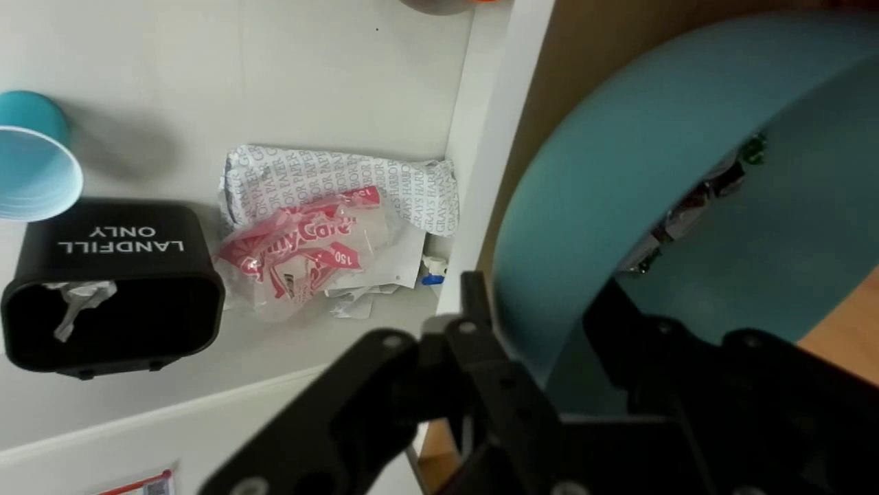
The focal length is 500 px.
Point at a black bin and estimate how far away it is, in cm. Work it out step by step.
Pixel: (123, 241)
Edge pixels: (99, 199), (121, 371)
Size in the image = sqrt((121 - 99)^2 + (371 - 199)^2) = 173 px
Physical size ≈ 19.9 cm
Distance = focal length * physical size / size in the image = 500 * 19.9 / 173 = 57.5 cm
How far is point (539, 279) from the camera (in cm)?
13.6
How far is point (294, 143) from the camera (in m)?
0.676
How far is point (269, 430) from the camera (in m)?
0.091
